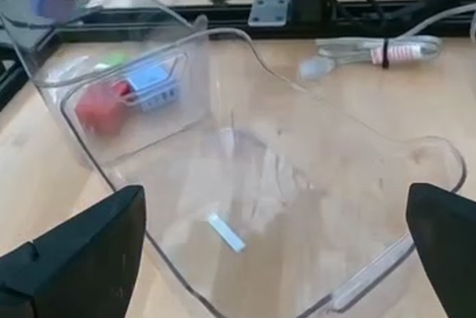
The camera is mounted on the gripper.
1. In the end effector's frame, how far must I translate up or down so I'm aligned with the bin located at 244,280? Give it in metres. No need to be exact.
The gripper's vertical error to the bin located at 244,280, expressed in its own frame, is 0.16 metres down.
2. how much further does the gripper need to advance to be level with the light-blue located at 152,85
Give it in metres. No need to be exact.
About 0.33 metres along the axis.
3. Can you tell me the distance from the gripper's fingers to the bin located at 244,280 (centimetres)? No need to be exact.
roughly 23 centimetres
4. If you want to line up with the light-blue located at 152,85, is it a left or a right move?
Left!
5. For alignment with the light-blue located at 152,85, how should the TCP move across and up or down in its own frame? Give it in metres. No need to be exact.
Move the gripper 0.09 metres to the left and 0.06 metres down.
